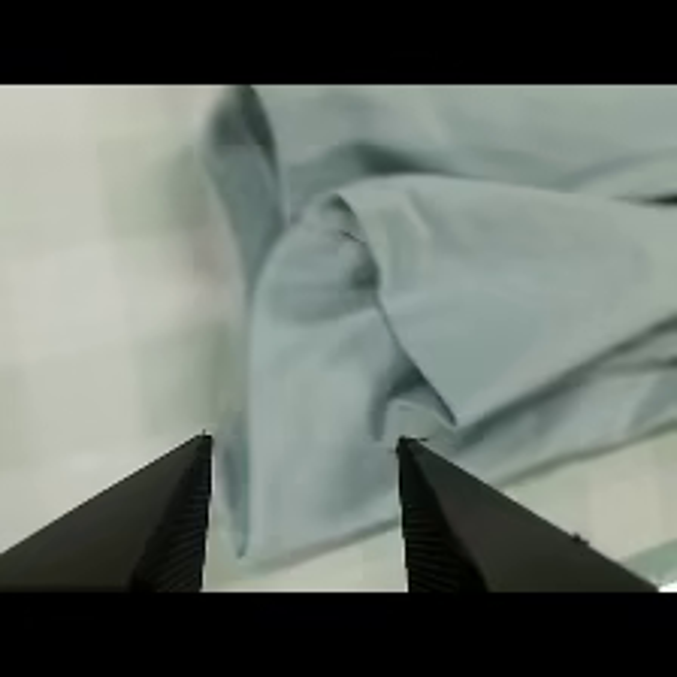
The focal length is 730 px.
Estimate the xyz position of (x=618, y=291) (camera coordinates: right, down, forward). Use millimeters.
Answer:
(139, -27, 334)

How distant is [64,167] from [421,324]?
0.152 meters

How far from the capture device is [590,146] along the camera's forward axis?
32.5 centimetres

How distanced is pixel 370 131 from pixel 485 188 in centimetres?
5.7

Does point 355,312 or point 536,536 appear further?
point 355,312

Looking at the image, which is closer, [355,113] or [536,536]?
[536,536]

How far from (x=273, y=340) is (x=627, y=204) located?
17.9 centimetres

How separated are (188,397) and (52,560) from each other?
202 mm

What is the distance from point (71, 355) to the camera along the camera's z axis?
266 mm

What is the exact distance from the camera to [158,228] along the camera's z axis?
272mm

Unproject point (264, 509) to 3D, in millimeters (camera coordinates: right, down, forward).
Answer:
(-20, 63, 290)

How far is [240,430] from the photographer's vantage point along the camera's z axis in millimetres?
285

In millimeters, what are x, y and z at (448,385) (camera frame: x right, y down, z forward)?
(57, 15, 311)

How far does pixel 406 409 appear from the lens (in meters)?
0.306

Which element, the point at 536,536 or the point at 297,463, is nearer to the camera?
the point at 536,536

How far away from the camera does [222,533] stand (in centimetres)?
28.5

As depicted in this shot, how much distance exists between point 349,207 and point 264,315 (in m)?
0.056

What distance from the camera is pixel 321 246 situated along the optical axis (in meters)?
0.290

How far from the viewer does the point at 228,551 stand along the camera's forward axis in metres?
0.286

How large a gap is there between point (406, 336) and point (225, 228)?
0.087 meters

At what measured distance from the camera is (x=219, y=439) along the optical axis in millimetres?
283
